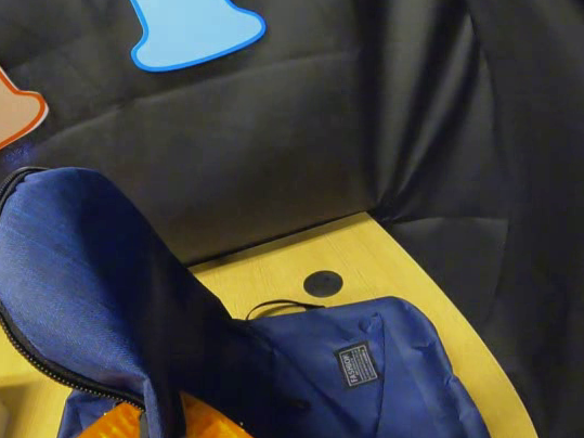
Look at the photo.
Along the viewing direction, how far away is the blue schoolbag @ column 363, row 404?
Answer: About 26.8 cm
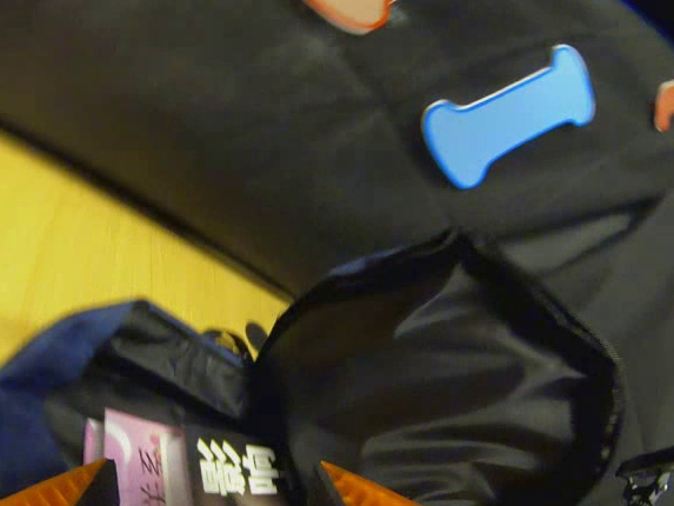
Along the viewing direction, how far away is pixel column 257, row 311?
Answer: About 52.3 cm
